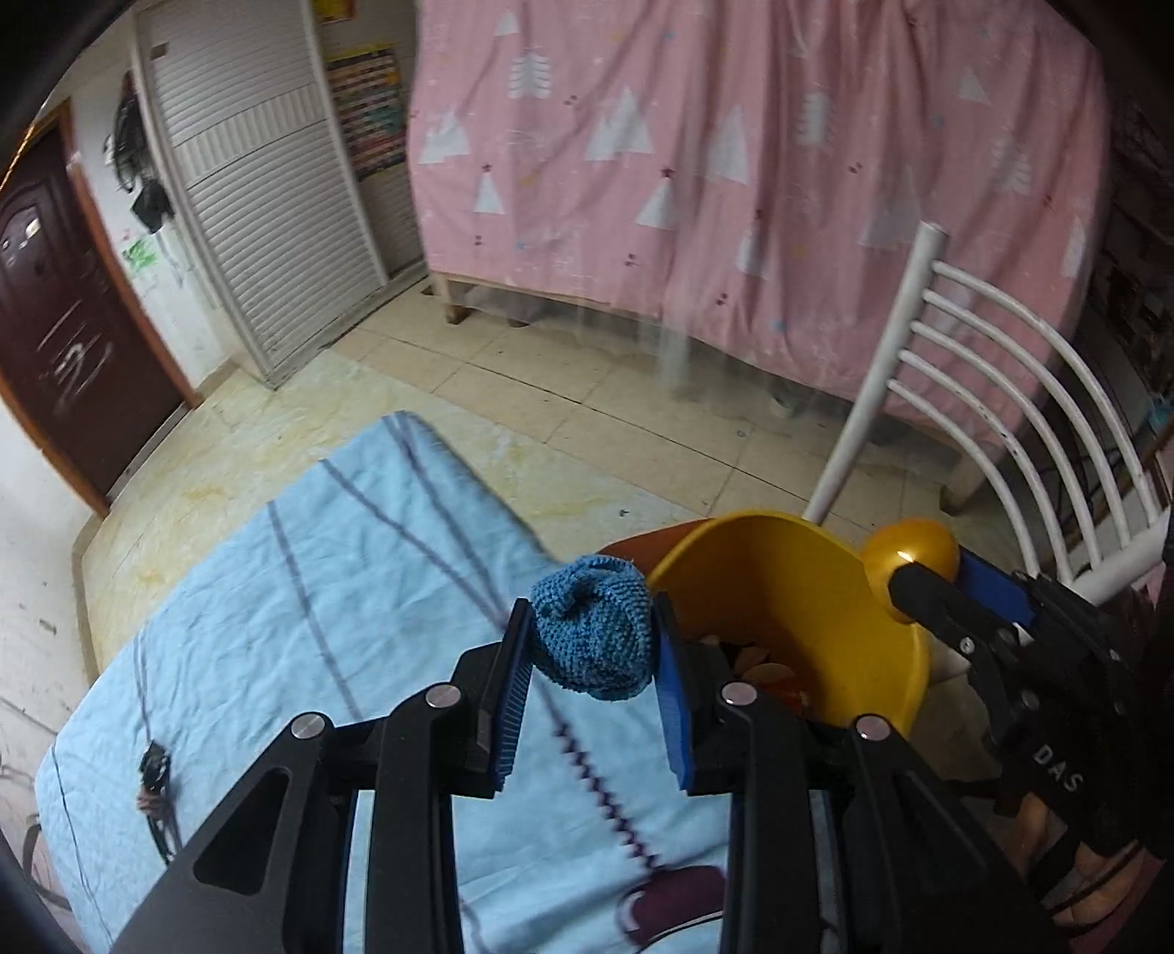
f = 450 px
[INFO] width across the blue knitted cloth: 2.8 centimetres
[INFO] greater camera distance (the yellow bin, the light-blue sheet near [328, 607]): the yellow bin
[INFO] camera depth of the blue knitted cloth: 10.5 centimetres
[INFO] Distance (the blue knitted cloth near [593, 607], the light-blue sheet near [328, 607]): 16.4 centimetres
